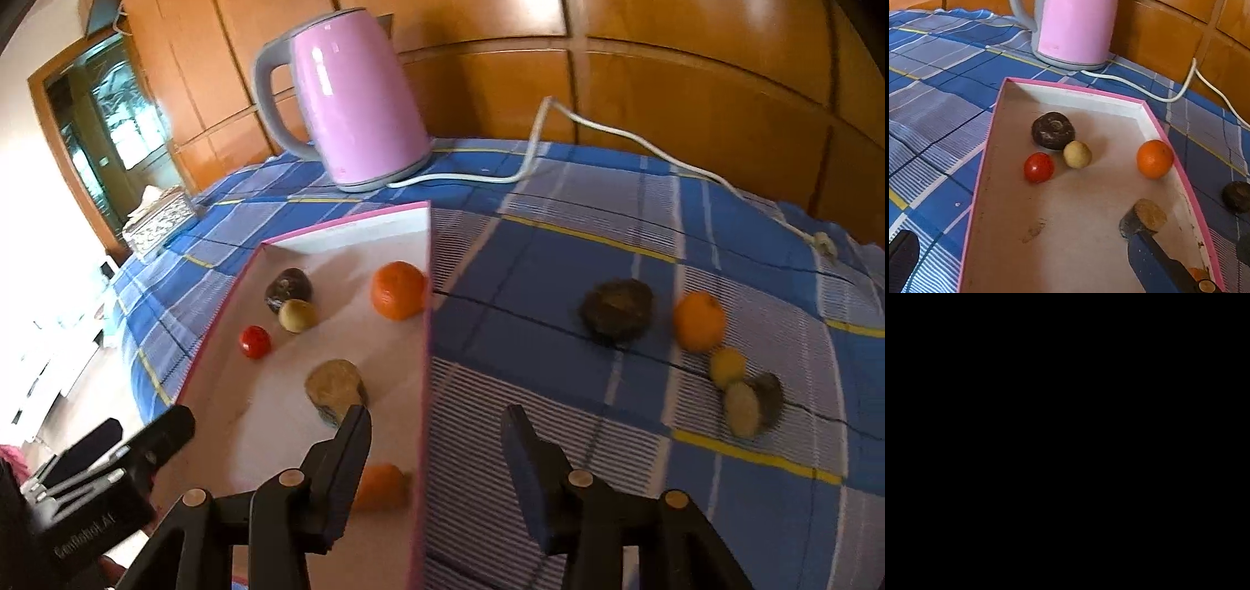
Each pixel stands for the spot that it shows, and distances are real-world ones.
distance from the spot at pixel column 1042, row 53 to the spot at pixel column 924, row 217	34.2 cm
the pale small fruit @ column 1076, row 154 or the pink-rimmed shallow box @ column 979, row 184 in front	The pink-rimmed shallow box
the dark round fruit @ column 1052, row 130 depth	24.3 cm
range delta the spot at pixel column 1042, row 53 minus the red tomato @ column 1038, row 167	21.1 cm
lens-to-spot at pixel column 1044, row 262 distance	16.3 cm
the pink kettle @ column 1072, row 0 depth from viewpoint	35.1 cm
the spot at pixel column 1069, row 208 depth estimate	20.4 cm
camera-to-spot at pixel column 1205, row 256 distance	17.5 cm
